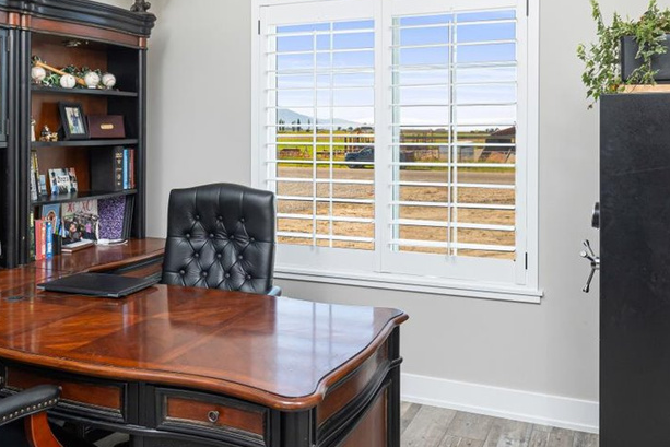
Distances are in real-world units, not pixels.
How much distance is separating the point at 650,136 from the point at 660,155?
7cm

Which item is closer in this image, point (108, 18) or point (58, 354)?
point (58, 354)

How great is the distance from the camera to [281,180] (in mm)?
4342

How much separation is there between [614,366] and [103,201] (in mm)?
3044

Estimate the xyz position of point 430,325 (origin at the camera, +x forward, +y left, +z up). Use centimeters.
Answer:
(410, -53, -57)

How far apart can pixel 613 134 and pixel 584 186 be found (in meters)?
1.20

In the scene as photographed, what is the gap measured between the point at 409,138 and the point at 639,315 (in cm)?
181

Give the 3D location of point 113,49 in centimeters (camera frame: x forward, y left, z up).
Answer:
(438, 132, 103)

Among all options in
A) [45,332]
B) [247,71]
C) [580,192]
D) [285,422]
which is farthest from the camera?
[247,71]

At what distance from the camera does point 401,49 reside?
4030mm

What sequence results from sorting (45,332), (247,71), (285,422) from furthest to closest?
(247,71), (45,332), (285,422)

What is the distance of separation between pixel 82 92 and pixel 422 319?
220 centimetres

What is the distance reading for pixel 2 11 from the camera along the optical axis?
3.34 meters

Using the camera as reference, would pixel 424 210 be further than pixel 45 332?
Yes

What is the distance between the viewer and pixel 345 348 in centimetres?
209

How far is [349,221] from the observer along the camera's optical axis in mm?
4181

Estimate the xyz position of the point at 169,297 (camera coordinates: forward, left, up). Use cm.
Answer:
(280, 63, -29)

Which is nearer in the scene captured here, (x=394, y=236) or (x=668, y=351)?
(x=668, y=351)

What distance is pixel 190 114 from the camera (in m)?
4.60

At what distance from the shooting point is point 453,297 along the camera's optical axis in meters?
4.03

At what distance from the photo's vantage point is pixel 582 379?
376 cm

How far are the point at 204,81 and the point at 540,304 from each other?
7.76 ft

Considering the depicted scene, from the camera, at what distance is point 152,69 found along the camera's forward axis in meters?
4.68
